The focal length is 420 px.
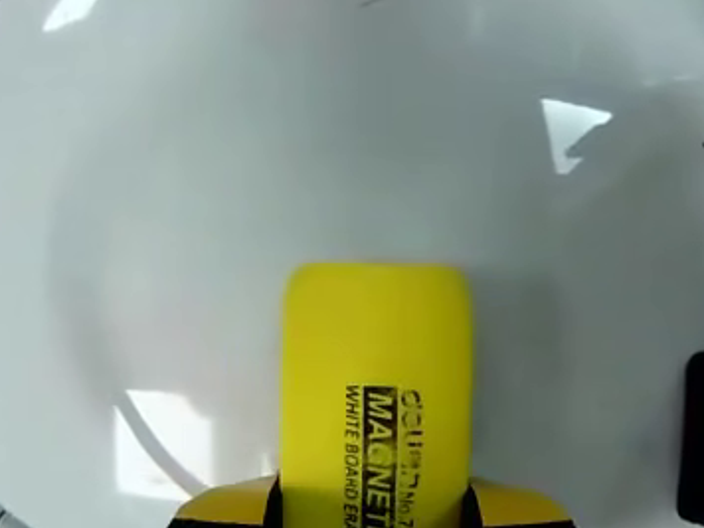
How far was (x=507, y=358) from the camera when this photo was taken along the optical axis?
127 mm

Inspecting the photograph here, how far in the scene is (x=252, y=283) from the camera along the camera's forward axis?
0.442ft

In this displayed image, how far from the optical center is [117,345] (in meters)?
0.13

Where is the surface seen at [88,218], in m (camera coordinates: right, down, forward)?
(-0.106, -0.021, 0.143)

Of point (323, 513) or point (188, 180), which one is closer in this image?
point (323, 513)

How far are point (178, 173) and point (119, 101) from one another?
2.29 inches

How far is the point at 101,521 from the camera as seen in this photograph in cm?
11.1

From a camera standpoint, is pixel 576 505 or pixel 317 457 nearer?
pixel 317 457

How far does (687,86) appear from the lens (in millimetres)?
167

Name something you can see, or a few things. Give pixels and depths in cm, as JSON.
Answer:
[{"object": "yellow eraser", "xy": [376, 396], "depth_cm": 9.1}]

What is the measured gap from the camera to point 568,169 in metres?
0.15

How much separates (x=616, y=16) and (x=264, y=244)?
0.779ft

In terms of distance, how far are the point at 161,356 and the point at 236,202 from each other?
59mm

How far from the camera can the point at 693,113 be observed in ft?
0.53

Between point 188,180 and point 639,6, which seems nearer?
point 188,180

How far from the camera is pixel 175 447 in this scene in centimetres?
11.9

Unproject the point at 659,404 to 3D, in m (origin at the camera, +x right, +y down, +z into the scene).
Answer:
(0.117, 0.051, 0.120)

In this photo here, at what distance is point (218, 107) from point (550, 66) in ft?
0.48
